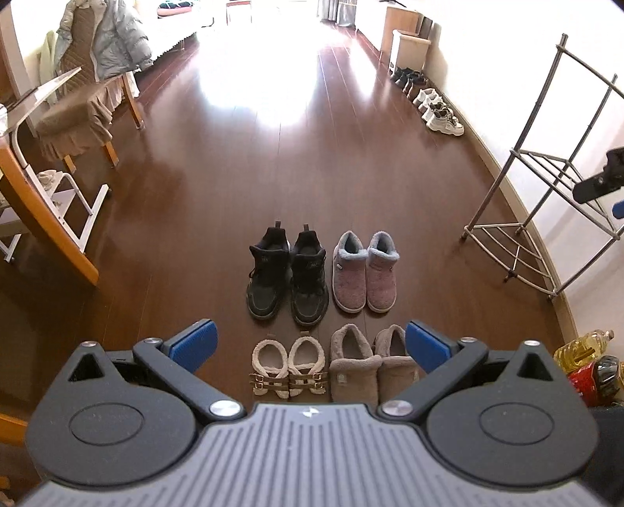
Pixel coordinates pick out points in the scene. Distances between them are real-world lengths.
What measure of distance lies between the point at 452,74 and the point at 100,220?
232.7 cm

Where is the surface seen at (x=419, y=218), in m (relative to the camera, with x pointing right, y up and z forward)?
(0.439, 0.142, 1.129)

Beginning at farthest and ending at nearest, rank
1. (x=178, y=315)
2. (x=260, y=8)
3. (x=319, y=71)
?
1. (x=260, y=8)
2. (x=319, y=71)
3. (x=178, y=315)

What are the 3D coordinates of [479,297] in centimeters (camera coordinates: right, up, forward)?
(62.0, -16.4, 94.0)

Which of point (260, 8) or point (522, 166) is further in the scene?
point (260, 8)

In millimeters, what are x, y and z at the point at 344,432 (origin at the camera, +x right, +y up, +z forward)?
(7, -37, 52)

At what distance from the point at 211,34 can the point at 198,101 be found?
87.38 inches

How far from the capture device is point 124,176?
119.4 centimetres

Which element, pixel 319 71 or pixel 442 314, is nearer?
pixel 442 314

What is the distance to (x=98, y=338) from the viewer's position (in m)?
0.767

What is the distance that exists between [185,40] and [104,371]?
3989 millimetres

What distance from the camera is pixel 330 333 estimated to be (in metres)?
0.852

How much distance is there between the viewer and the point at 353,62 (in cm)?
213.8

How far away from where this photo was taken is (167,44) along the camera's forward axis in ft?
6.570

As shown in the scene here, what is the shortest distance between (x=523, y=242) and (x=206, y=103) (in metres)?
1.964

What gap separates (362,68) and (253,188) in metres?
1.728

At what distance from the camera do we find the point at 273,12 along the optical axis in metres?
3.278

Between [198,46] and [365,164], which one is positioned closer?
[365,164]

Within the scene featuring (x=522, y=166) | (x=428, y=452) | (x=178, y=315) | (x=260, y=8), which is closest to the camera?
(x=428, y=452)

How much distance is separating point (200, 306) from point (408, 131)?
1.425m

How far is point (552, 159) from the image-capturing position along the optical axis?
0.744m

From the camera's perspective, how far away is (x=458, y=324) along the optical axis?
88.0cm

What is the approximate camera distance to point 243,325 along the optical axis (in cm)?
85.0
